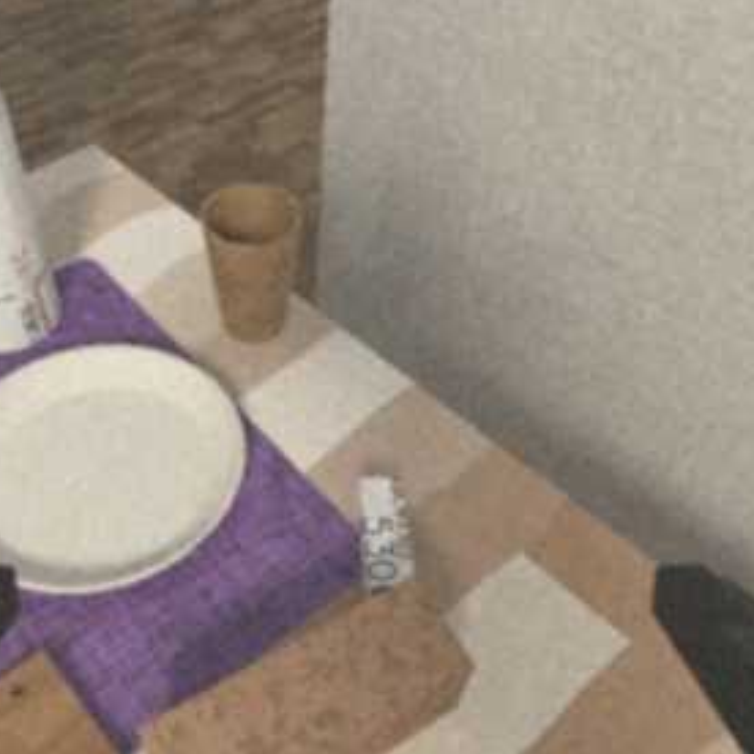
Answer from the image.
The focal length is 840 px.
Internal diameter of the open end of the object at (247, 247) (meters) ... 0.045
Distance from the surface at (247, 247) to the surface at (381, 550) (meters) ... 0.152
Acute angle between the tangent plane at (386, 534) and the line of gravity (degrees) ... 90
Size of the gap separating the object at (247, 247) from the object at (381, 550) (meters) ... 0.107
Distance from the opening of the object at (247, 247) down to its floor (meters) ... 0.067
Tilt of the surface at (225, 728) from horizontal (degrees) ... 0
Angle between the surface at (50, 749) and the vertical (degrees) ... 90
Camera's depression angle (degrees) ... 49
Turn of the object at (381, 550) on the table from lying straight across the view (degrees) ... 85
